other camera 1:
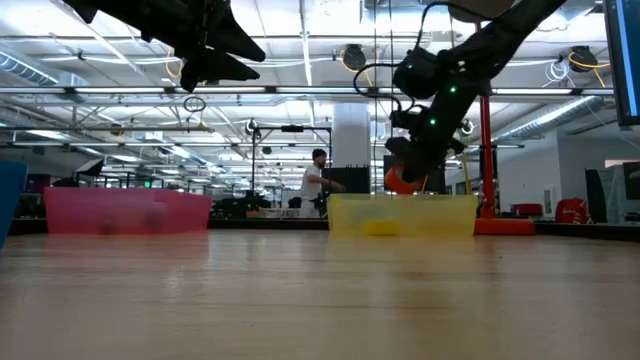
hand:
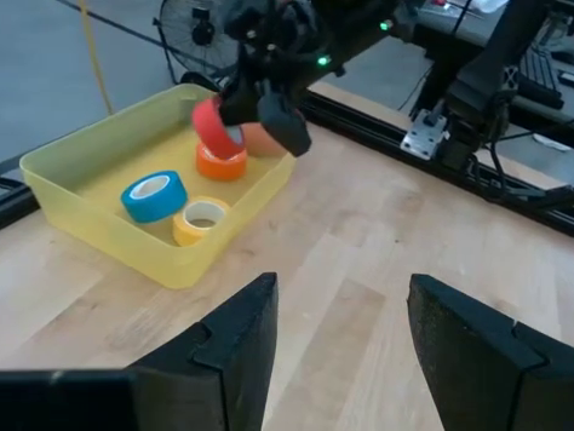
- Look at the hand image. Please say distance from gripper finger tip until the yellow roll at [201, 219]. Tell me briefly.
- That's about 32.8 centimetres.
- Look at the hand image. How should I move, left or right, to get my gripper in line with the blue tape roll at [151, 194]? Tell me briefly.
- Easy: left.
